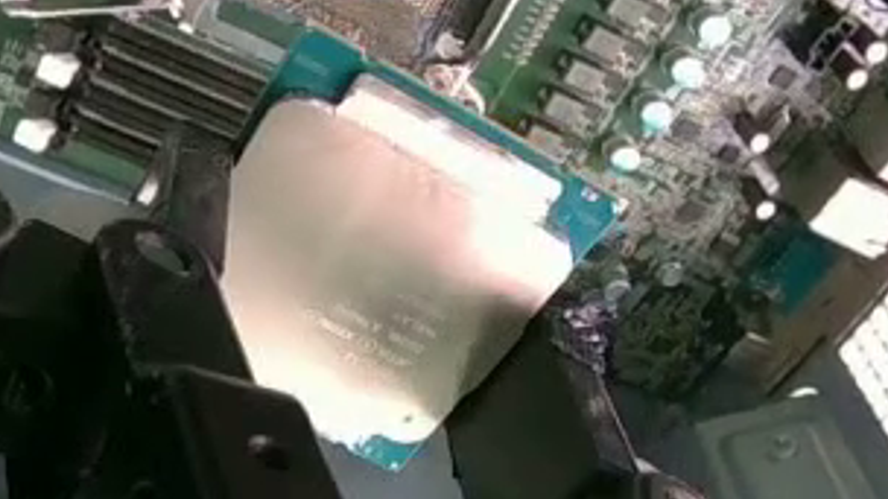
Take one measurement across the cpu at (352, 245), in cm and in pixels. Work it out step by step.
True size ≈ 4.2 cm
Edges: (233, 169), (509, 345)
Size in pixels = √((509 − 233)² + (345 − 169)²) = 327 px
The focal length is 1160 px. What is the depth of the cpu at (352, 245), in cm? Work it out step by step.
Depth = focal length × true size / size in pixels = 1160 × 4.2 / 327 = 14.9 cm
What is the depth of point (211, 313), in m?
0.11
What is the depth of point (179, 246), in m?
0.12
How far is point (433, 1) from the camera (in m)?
0.30
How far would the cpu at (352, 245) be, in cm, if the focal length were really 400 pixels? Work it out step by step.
Depth = focal length × true size / size in pixels = 400 × 4.2 / 327 = 5.1 cm
